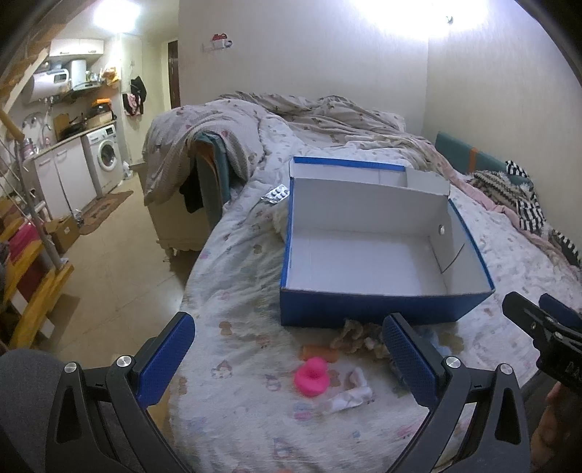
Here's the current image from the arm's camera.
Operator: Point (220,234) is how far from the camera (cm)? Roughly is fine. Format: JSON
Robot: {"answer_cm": 49}
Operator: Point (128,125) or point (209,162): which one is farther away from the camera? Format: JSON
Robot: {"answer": "point (128,125)"}
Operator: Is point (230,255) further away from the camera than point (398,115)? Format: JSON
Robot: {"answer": false}
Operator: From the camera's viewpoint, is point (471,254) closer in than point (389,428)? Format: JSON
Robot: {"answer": false}
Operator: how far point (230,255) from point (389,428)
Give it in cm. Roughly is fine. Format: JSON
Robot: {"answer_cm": 41}
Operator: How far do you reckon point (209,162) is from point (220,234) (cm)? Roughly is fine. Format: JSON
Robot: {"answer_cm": 23}
